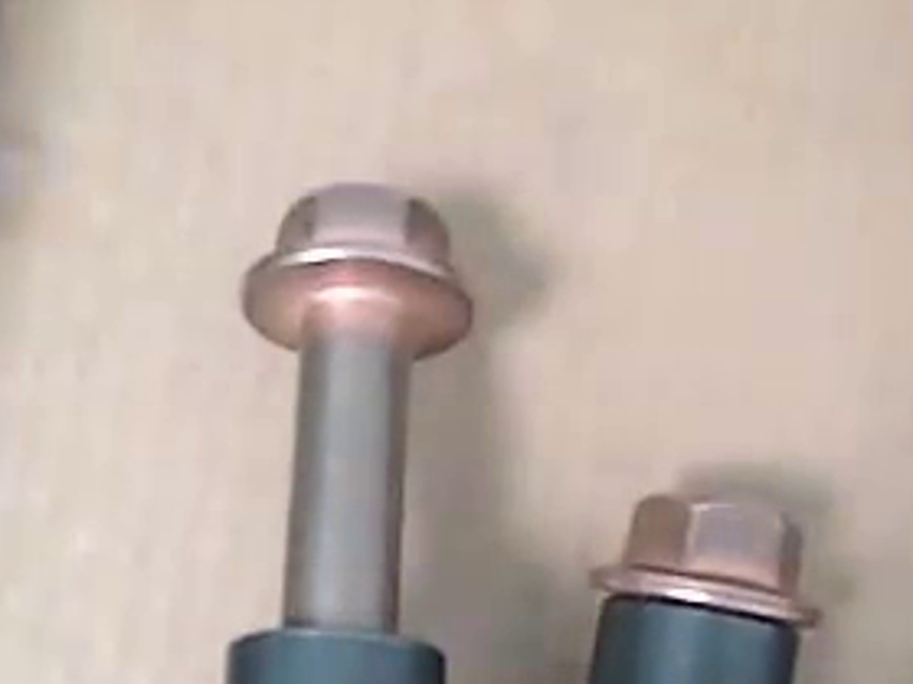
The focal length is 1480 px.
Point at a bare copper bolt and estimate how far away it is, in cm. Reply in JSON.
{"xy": [724, 554], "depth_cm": 15.1}
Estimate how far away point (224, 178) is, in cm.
17.5
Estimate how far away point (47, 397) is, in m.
0.173
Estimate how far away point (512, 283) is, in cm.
17.3
